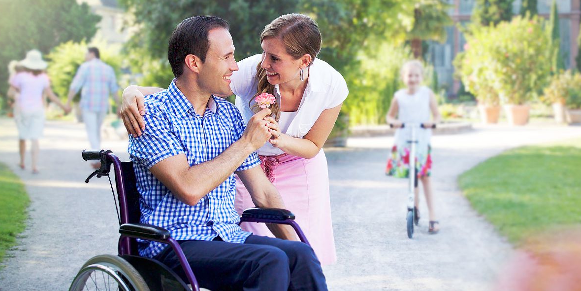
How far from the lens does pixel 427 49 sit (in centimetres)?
3256

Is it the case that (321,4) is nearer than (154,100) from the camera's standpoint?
No

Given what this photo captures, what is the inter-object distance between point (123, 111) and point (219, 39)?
463 mm

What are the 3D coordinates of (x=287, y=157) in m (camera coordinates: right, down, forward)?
(-0.02, 0.06, 3.48)

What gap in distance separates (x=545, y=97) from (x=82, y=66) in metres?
14.0

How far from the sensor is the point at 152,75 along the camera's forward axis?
38.8 feet

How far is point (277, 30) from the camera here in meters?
3.10

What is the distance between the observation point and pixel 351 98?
40.6 feet

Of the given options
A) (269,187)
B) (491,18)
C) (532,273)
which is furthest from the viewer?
(491,18)

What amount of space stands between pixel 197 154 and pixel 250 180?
0.38m

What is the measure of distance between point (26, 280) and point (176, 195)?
7.05 feet

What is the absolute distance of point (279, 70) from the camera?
3148 mm

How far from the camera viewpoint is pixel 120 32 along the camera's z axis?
14.1 m

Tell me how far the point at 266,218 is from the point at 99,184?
19.7 ft

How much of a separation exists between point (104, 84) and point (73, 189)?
2838 mm

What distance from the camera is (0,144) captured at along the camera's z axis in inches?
563

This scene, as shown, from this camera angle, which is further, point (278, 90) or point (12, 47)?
point (12, 47)

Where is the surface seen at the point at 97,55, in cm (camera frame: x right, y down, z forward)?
(-287, -134, 1072)

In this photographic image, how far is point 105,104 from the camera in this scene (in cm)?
1033

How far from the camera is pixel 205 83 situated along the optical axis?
2.86 meters

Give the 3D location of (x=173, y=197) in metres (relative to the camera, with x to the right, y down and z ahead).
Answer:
(-0.44, 0.19, 2.71)

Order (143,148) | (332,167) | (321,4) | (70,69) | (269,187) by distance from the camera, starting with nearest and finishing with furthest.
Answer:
1. (143,148)
2. (269,187)
3. (332,167)
4. (321,4)
5. (70,69)

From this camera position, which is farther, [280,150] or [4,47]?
[4,47]
